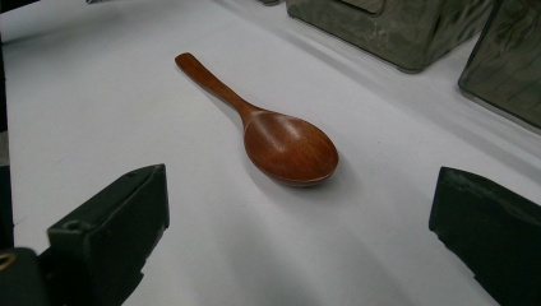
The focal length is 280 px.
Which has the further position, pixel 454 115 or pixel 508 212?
pixel 454 115

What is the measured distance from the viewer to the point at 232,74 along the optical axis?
22.5 cm

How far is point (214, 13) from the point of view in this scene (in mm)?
303

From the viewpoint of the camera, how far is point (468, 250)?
0.241 feet

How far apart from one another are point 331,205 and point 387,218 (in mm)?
27

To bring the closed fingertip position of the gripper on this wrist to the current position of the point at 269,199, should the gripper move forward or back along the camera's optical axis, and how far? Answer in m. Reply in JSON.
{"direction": "forward", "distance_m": 0.036}

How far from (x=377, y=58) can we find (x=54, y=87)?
0.287m

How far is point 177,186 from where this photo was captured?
0.534ft

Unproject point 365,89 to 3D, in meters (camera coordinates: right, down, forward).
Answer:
(0.066, -0.043, 0.191)

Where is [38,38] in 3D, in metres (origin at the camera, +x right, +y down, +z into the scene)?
(-0.281, -0.139, 0.334)

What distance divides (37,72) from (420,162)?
357 millimetres

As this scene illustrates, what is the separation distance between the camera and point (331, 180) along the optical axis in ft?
0.493

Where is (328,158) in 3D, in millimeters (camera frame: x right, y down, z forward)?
(30, 3, 142)

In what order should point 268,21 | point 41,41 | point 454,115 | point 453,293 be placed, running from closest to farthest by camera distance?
1. point 453,293
2. point 454,115
3. point 268,21
4. point 41,41

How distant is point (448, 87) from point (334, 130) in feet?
0.272

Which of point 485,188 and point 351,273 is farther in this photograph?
point 351,273

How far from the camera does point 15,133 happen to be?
0.725ft

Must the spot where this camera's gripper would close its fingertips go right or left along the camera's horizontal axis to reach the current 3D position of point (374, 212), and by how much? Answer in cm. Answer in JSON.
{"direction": "right", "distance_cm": 4.2}

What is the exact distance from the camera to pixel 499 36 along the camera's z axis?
0.145m

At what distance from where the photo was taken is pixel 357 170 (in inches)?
5.97

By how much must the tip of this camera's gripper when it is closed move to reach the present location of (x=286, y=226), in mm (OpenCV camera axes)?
(-1, 30, 25)

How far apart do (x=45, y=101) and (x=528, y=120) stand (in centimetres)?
35.6

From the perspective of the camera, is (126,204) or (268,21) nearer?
(126,204)

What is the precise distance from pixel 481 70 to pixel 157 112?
21.4 cm

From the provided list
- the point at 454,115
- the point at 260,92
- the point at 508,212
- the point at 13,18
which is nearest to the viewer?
the point at 508,212

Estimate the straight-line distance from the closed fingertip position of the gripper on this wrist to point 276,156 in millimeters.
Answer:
34

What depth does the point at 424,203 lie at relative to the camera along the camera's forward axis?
13.4 centimetres
